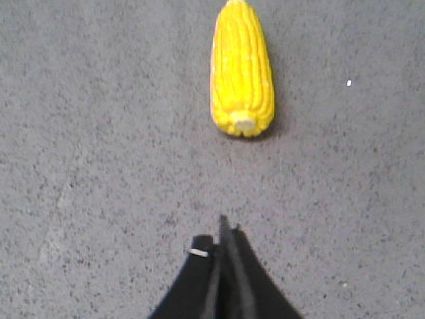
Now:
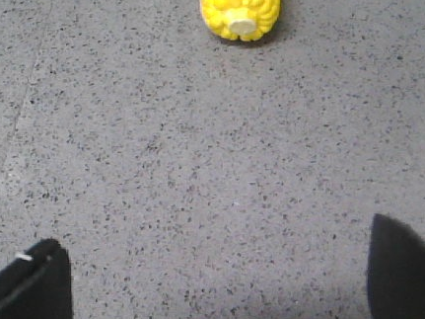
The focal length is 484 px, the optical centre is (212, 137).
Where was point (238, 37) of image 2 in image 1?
[241, 132]
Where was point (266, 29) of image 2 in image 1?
[264, 127]
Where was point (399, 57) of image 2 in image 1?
[375, 149]
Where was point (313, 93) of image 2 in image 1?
[304, 177]
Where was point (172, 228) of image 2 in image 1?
hidden
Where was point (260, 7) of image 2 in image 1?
[259, 110]
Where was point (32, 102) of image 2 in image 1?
[71, 185]
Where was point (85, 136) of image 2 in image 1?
[114, 213]
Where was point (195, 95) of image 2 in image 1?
[206, 179]
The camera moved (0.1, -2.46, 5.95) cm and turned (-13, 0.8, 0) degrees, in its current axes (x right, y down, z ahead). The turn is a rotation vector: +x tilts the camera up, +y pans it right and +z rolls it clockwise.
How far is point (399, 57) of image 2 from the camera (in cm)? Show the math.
Match in image 1: (375, 149)
Lens distortion: small
Corrected for the turn = (375, 149) rotated by (13, -0.8, 0) degrees = (371, 38)
Shift in x = 371 - 399 = -28 px
Pixels from centre = 371 - 212 = 159 px
Depth = (focal length * move right - pixels from centre * move ahead) / shift = (484 * 0.1 - 159 * 5.95) / (-28) = (48.4 - 946.05) / (-28) = -897.65 / (-28) = 32.1 cm
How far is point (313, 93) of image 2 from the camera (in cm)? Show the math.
Match in image 1: (304, 177)
Lens distortion: small
Corrected for the turn = (304, 177) rotated by (13, -0.8, 0) degrees = (298, 67)
Shift in y = 67 - 93 = -26 px
Pixels from centre = 67 - 137 = -70 px
Depth = (focal length * move down - pixels from centre * move ahead) / shift = (484 * (-2.46) - (-70) * 5.95) / (-26) = (-1190.64 - (-416.5)) / (-26) = -774.14 / (-26) = 29.8 cm
